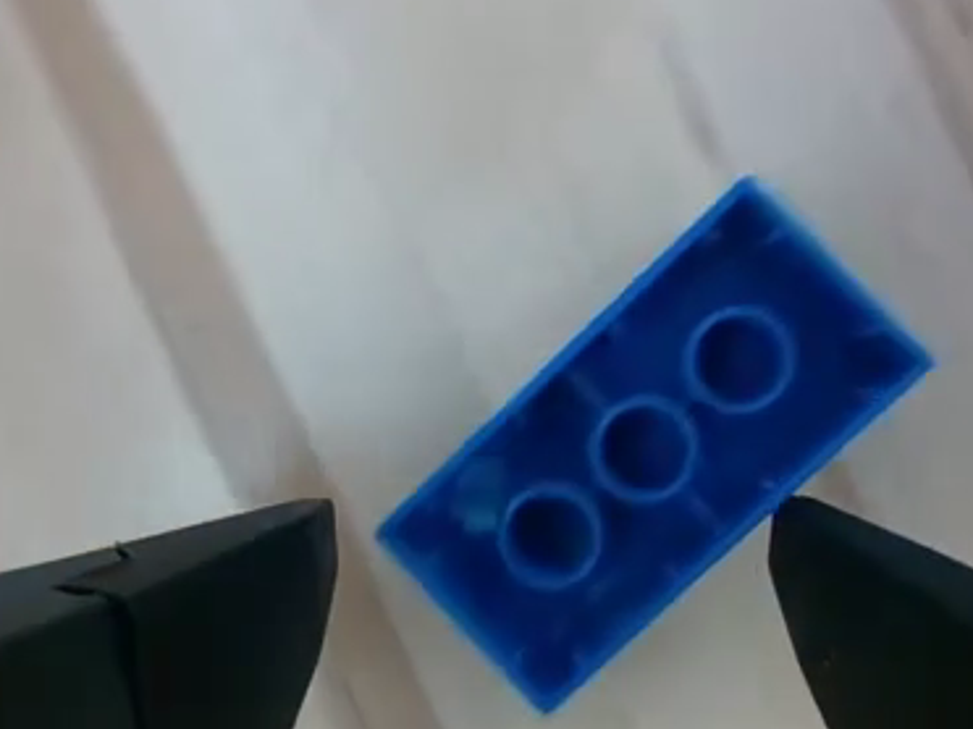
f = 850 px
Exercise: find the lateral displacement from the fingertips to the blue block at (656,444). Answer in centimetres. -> right by 1.3
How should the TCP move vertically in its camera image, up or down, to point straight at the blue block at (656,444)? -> up
